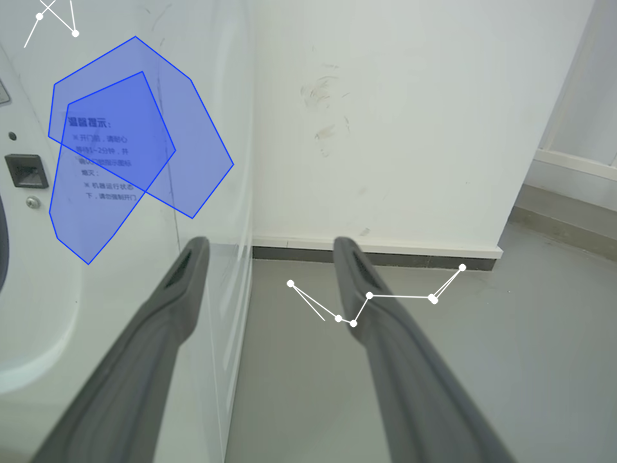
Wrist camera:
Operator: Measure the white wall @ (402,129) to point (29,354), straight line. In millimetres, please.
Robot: 788 mm
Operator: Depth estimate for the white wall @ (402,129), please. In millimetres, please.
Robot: 774 mm
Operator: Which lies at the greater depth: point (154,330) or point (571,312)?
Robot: point (571,312)
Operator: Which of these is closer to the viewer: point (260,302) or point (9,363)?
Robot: point (9,363)
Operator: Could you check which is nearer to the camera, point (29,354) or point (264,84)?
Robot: point (29,354)
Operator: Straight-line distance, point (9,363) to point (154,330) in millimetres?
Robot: 350 mm
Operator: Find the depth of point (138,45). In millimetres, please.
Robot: 136 mm
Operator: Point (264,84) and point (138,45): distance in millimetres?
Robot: 626 mm
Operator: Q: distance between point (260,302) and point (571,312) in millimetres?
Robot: 784 mm
